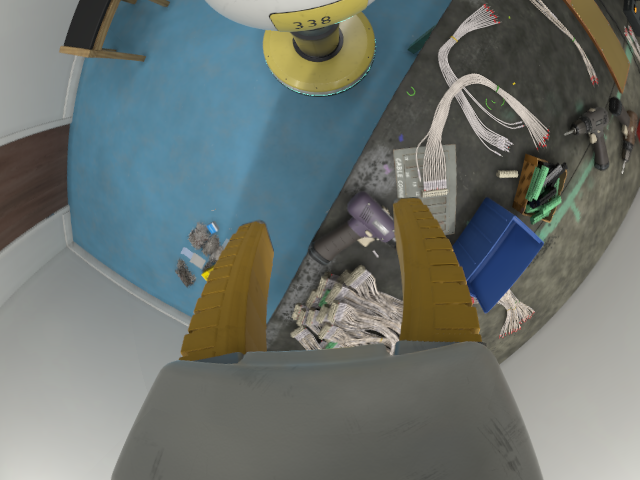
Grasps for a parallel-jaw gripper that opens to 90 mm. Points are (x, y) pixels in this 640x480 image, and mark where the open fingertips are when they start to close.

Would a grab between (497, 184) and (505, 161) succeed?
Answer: Yes

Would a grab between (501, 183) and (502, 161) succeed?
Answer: Yes

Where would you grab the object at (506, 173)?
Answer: [[501, 182], [503, 162]]

